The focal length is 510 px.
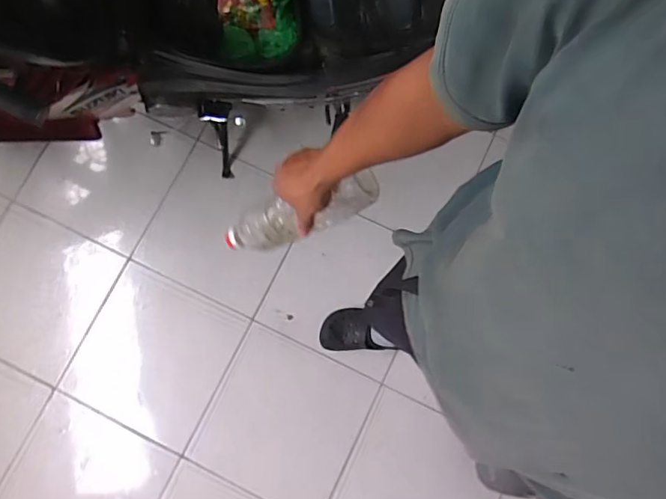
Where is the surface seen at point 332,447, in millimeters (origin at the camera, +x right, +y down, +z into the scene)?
(3, 567, 1488)

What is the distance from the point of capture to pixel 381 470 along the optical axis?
1.47 metres

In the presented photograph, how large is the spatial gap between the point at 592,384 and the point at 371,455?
4.321 feet

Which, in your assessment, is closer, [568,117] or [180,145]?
[568,117]

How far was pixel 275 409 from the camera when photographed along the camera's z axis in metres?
1.51

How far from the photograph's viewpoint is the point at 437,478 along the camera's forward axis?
145.7cm

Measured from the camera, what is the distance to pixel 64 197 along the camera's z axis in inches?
74.01

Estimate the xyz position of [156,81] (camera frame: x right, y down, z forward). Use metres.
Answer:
(-0.413, -0.402, 1.216)

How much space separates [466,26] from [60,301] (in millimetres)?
1564

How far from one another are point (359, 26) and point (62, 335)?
4.184 ft

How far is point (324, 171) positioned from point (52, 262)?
1.30 meters

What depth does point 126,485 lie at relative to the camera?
147.0 cm

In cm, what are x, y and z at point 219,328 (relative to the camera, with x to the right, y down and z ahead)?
(-33.4, 23.3, 155.0)

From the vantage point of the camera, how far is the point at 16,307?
1.57 meters

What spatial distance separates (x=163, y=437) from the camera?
4.899 ft

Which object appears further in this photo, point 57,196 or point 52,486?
point 57,196

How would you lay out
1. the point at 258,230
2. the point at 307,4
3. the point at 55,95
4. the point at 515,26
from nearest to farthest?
the point at 515,26
the point at 258,230
the point at 307,4
the point at 55,95

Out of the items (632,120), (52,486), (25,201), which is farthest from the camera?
(25,201)

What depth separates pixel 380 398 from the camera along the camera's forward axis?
1.50 m

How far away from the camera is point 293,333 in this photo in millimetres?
1532

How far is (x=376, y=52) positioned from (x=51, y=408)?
1.35 meters

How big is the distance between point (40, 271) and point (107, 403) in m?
0.45

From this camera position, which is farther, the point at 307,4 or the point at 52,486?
the point at 52,486
